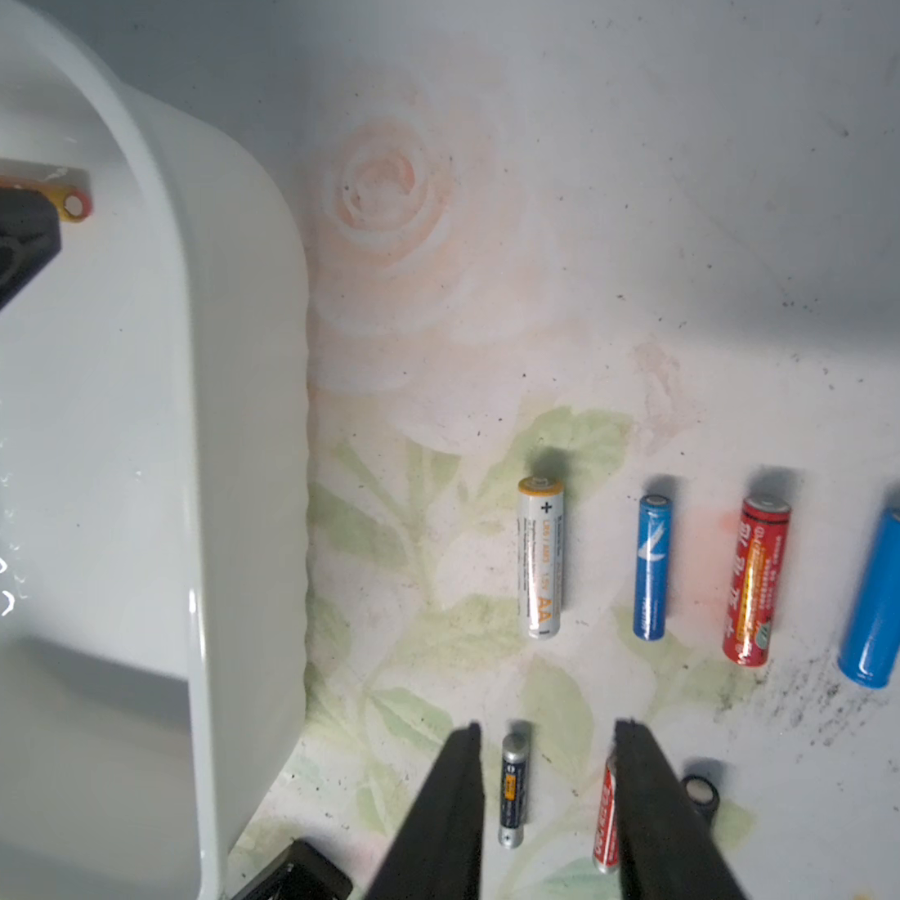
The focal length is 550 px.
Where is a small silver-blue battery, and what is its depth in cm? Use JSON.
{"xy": [655, 507], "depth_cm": 16.6}
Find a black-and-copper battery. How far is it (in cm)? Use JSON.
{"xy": [513, 749], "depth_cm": 20.2}
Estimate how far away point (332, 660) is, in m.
0.213
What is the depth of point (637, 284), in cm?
16.0
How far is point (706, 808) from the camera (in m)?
0.194
